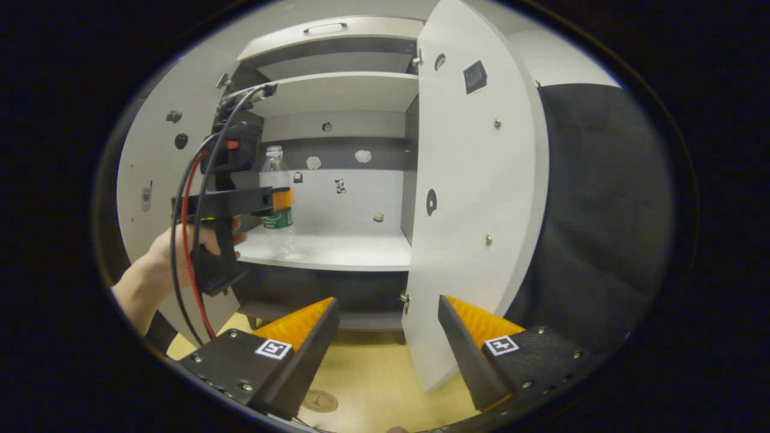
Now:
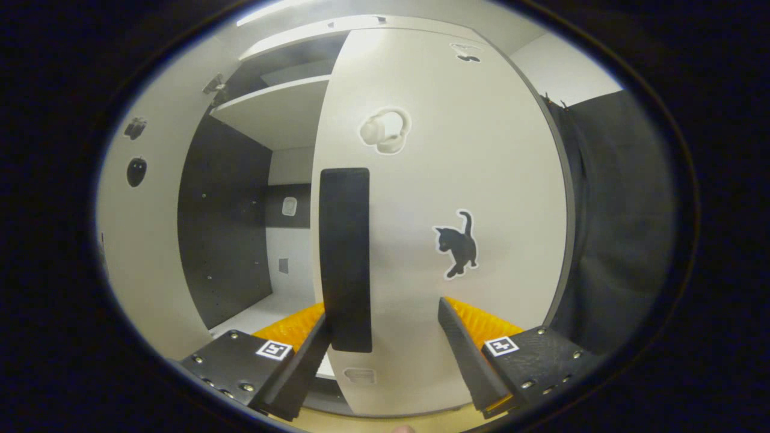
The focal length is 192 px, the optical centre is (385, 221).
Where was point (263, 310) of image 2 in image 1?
[253, 232]
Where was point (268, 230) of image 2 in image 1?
[260, 175]
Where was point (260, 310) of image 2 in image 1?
[251, 232]
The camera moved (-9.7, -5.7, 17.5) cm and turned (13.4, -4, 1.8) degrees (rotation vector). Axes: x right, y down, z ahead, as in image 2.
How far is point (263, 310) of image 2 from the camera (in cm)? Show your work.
Same point in image 1: (253, 232)
Lens distortion: too large to triangulate
Estimated depth ~ 31.7 cm
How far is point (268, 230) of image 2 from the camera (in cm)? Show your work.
Same point in image 1: (260, 175)
Lens distortion: too large to triangulate
Estimated depth ~ 41.6 cm
